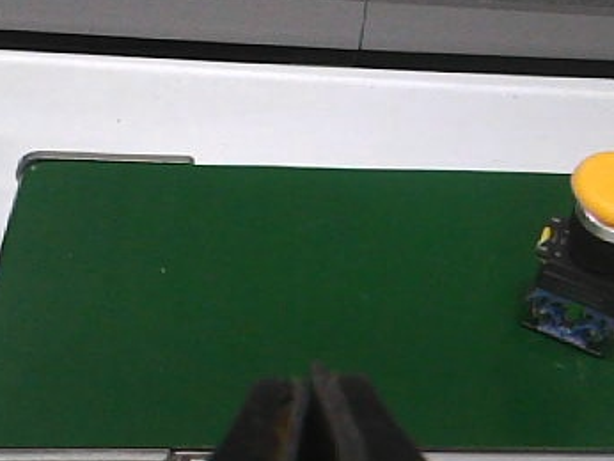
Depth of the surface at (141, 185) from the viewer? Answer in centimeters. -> 39.3 cm
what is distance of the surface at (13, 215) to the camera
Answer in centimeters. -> 37.7 cm
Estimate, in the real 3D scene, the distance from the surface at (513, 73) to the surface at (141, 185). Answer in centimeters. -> 31.0 cm
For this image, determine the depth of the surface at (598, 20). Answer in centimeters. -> 56.9 cm
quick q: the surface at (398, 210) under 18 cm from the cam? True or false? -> false
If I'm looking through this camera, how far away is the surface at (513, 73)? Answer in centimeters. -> 59.7 cm
